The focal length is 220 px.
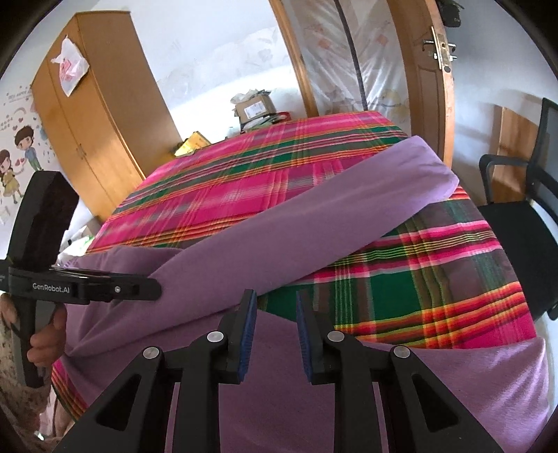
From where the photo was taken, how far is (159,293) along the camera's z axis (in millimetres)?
159

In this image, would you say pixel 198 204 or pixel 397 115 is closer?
pixel 198 204

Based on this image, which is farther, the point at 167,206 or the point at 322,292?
the point at 167,206

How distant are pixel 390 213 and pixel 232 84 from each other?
4.698 feet

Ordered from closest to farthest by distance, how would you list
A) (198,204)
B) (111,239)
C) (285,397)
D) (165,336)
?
(285,397)
(165,336)
(198,204)
(111,239)

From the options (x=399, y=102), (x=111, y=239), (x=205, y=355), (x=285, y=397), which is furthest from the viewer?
(x=399, y=102)

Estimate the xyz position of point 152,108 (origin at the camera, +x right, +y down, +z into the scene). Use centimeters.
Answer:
(-86.5, -89.5, 108.3)

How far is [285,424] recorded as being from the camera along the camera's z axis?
0.290 ft

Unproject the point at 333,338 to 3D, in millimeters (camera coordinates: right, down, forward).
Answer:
(22, 39, 76)

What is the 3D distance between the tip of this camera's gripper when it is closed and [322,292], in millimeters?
43

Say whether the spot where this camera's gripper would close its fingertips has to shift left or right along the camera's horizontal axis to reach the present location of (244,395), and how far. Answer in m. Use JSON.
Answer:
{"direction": "left", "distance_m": 0.022}

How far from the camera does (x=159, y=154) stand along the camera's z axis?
3.885ft

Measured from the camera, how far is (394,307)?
0.13 m

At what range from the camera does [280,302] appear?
0.529ft

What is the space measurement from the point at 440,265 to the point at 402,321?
0.193ft

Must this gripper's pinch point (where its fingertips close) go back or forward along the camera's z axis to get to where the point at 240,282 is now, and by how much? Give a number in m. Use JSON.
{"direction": "forward", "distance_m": 0.033}

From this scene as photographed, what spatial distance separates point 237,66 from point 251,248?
4.675 feet

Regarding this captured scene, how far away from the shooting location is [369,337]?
121mm

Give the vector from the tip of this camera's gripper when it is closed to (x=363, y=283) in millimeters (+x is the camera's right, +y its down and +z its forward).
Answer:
(63, -4, 22)

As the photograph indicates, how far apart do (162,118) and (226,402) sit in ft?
5.45

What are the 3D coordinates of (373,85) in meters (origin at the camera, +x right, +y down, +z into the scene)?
(0.725, -1.178, 1.215)

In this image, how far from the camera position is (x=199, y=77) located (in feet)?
3.55

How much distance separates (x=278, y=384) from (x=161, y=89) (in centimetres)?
178.9

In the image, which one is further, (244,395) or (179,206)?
(179,206)

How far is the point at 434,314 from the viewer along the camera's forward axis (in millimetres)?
113

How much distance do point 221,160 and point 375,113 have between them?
1.353 feet

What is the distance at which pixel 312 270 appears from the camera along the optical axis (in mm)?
167
